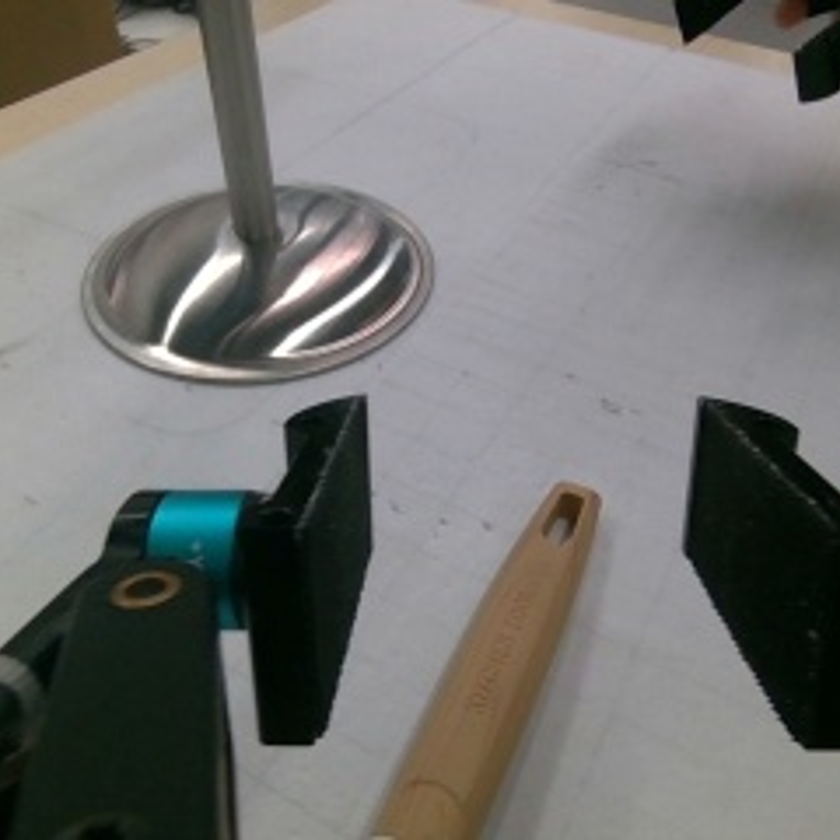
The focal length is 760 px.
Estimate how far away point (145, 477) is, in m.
0.245
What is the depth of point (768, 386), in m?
0.296
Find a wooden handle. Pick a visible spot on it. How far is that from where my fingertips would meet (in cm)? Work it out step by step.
Where the fingertips would meet: at (527, 463), depth ≈ 11.2 cm
Wooden handle: at (488, 673), depth ≈ 18.5 cm
Forward = object depth - fingertip depth = 18.5 - 11.2 = 7.3 cm
Right of the fingertips ≈ -0.3 cm
Down from the fingertips ≈ 5.6 cm
Total distance = √(forward² + right² + down²) = √(7.3² + (-0.3)² + 5.6²) = 9.2 cm
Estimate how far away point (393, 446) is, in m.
0.262
